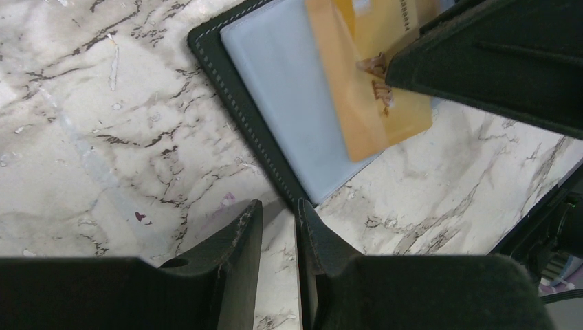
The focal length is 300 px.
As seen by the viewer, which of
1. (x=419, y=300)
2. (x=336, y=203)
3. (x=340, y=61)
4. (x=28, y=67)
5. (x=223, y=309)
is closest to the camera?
(x=419, y=300)

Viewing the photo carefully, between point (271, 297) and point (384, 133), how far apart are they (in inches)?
4.41

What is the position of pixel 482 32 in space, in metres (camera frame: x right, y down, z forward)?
(0.071, -0.052, 0.112)

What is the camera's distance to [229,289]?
76mm

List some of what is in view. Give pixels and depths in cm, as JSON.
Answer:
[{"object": "gold card", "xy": [372, 90], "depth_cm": 15.2}, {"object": "holder", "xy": [275, 137], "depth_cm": 14.3}]

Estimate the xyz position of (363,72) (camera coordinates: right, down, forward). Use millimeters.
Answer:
(34, -48, 148)

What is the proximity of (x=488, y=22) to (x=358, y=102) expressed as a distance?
0.202ft

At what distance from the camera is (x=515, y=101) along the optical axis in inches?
4.61

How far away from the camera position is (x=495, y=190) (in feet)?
0.85

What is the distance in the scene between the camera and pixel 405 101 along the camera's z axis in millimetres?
159

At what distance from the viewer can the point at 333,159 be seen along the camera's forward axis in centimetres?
15.8

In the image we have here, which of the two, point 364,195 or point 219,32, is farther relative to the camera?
point 364,195

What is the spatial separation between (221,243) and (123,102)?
7.0cm

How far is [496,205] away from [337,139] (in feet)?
0.66

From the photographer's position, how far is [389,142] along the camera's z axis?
165 millimetres

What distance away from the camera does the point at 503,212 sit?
0.28 meters

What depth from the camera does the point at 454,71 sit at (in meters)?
0.12

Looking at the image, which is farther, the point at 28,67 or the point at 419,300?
the point at 28,67
